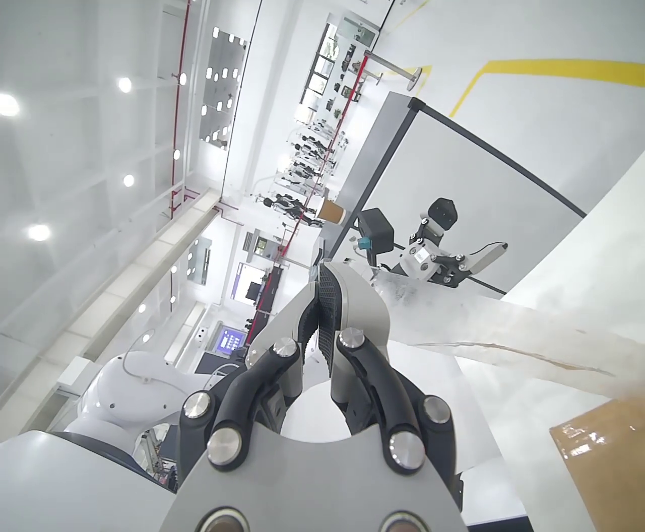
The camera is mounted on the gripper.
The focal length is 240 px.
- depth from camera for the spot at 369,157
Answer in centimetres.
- 76.2 cm.
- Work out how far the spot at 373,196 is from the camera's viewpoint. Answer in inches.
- 27.4 in.
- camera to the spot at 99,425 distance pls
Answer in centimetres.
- 30.9 cm.
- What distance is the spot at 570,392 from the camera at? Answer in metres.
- 0.344 m.
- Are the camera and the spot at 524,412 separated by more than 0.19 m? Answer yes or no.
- Yes.
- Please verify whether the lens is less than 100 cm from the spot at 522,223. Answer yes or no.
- Yes.
